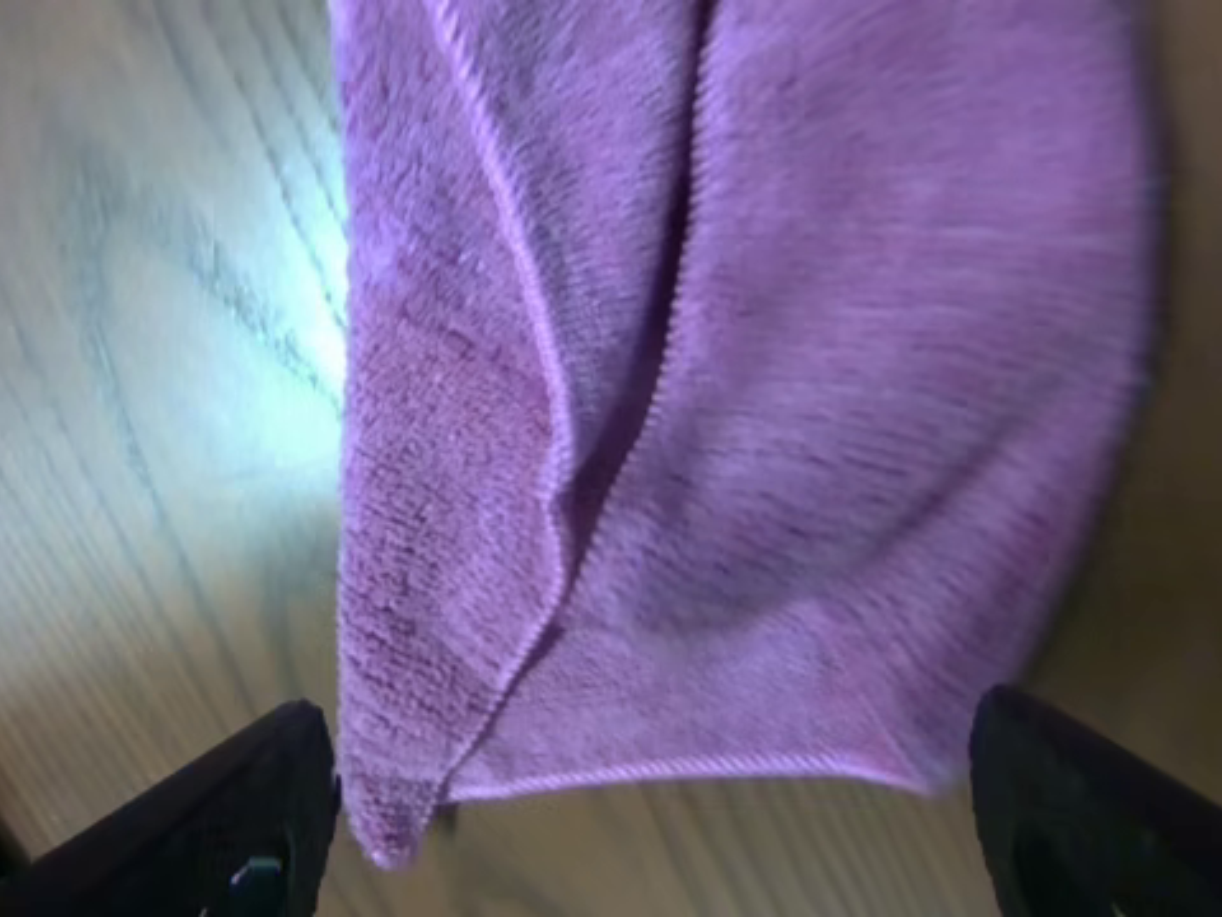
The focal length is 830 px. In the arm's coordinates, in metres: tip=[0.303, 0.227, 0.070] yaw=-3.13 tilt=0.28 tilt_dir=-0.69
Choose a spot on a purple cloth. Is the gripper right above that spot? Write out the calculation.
Purple cloth: pixel (711, 531)
Where the gripper would land: (716, 537)
Gap right in the image: about -0.001 m
Gap up in the image: about 0.002 m
Image right, in the arm's axes = (cos(yaw), sin(yaw)) = (cos(-3.13), sin(-3.13)) = (-1.000, -0.012)
Image up, in the arm's axes = (-sin(yaw), cos(yaw)) = (0.012, -1.000)
Move = gap right * image right + gap up * image up = -0.001 * (-1.000, -0.012) + 0.002 * (0.012, -1.000) = (0.001, -0.002) m
Target = tip + move = (0.303, 0.227) + (0.001, -0.002) = (0.304, 0.225) m
Distance to move = sqrt(0.001^2 + (-0.002)^2) = 0.002 m
Lined up (within 0.02 m)? 0.002 < 0.02, so yes
